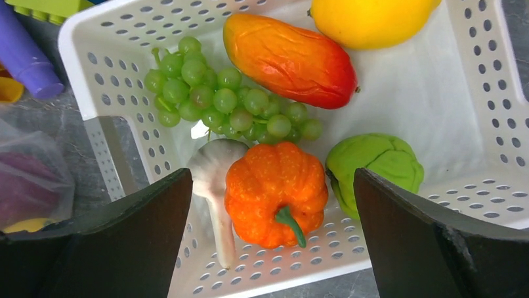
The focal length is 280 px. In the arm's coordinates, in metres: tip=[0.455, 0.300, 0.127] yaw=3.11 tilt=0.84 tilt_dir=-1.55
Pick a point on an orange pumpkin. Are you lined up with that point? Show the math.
Orange pumpkin: at (274, 189)
Going straight down, the gripper lands at: (277, 161)
Offset right in the image ≈ -0.001 m
Offset up in the image ≈ -0.019 m
Image right, in the arm's axes = (cos(yaw), sin(yaw)) = (cos(3.11), sin(3.11)) = (-1.000, 0.032)
Image up, in the arm's axes = (-sin(yaw), cos(yaw)) = (-0.032, -1.000)
Move = offset right × image right + offset up × image up = -0.001 × (-1.000, 0.032) + (-0.019) × (-0.032, -1.000) = (0.002, 0.019) m
Target = tip + move = (0.455, 0.300) + (0.002, 0.019) = (0.457, 0.319) m
Length of the move = √(0.002² + 0.019²) = 0.019 m
Lined up (within 0.02 m)? 0.019 < 0.02, so yes
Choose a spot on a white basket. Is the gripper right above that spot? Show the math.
White basket: at (97, 28)
Going straight down, the gripper lands at: (277, 161)
Offset right in the image ≈ -0.122 m
Offset up in the image ≈ 0.091 m
Image right, in the arm's axes = (cos(yaw), sin(yaw)) = (cos(3.11), sin(3.11)) = (-1.000, 0.032)
Image up, in the arm's axes = (-sin(yaw), cos(yaw)) = (-0.032, -1.000)
Move = offset right × image right + offset up × image up = -0.122 × (-1.000, 0.032) + 0.091 × (-0.032, -1.000) = (0.119, -0.095) m
Target = tip + move = (0.455, 0.300) + (0.119, -0.095) = (0.574, 0.205) m
Length of the move = √(0.119² + (-0.095)²) = 0.152 m
Lined up (within 0.02 m)? 0.152 ≥ 0.02, so no
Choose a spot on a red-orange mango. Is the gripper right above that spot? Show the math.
Red-orange mango: at (291, 61)
Going straight down, the gripper lands at: (277, 161)
Offset right in the image ≈ 0.010 m
Offset up in the image ≈ 0.071 m
Image right, in the arm's axes = (cos(yaw), sin(yaw)) = (cos(3.11), sin(3.11)) = (-1.000, 0.032)
Image up, in the arm's axes = (-sin(yaw), cos(yaw)) = (-0.032, -1.000)
Move = offset right × image right + offset up × image up = 0.010 × (-1.000, 0.032) + 0.071 × (-0.032, -1.000) = (-0.012, -0.071) m
Target = tip + move = (0.455, 0.300) + (-0.012, -0.071) = (0.443, 0.229) m
Length of the move = √((-0.012)² + (-0.071)²) = 0.072 m
Lined up (within 0.02 m)? 0.072 ≥ 0.02, so no
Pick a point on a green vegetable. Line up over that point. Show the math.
Green vegetable: at (376, 163)
Going straight down, the gripper lands at: (277, 161)
Offset right in the image ≈ 0.069 m
Offset up in the image ≈ -0.001 m
Image right, in the arm's axes = (cos(yaw), sin(yaw)) = (cos(3.11), sin(3.11)) = (-1.000, 0.032)
Image up, in the arm's axes = (-sin(yaw), cos(yaw)) = (-0.032, -1.000)
Move = offset right × image right + offset up × image up = 0.069 × (-1.000, 0.032) + (-0.001) × (-0.032, -1.000) = (-0.069, 0.003) m
Target = tip + move = (0.455, 0.300) + (-0.069, 0.003) = (0.386, 0.303) m
Length of the move = √((-0.069)² + 0.003²) = 0.069 m
Lined up already (within 0.02 m)? 0.069 ≥ 0.02, so no
